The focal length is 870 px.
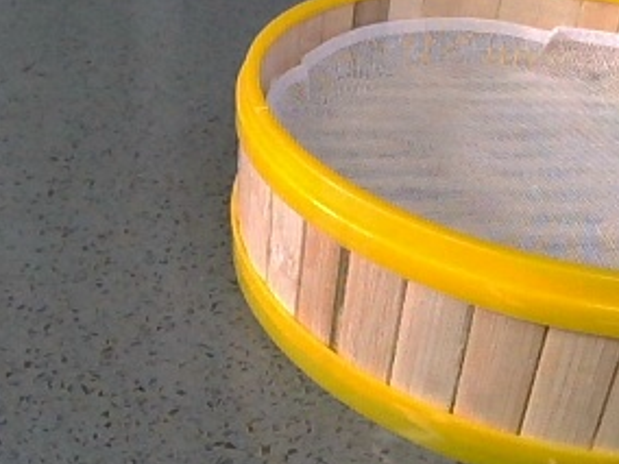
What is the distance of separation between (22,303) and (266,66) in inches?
4.43

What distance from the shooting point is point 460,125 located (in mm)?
342

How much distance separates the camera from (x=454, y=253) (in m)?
0.207

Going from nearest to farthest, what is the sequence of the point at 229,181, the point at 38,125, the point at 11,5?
the point at 229,181 < the point at 38,125 < the point at 11,5

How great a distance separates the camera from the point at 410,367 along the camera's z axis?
228mm

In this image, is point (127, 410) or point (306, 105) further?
point (306, 105)

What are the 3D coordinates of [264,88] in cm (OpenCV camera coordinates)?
(-1.5, -4.7, 28.2)

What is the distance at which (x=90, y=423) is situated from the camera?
238 millimetres

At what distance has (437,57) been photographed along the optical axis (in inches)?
14.66

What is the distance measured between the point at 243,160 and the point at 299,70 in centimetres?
7.1

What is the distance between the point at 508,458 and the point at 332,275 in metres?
0.065

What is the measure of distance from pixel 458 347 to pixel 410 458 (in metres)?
0.039

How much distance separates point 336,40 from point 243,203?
4.03 inches

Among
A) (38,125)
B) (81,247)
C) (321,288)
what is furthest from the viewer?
(38,125)

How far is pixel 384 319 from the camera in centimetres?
22.6

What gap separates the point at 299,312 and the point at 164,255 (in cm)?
7.3

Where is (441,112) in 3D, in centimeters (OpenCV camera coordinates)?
(5.2, -4.8, 34.9)

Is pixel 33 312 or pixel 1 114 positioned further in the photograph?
pixel 1 114

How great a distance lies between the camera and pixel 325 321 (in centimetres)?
24.1

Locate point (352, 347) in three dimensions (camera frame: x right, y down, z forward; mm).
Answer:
(11, 31, 238)

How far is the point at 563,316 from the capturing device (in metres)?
0.201

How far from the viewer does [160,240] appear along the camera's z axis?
1.022ft

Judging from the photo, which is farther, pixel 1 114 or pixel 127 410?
pixel 1 114
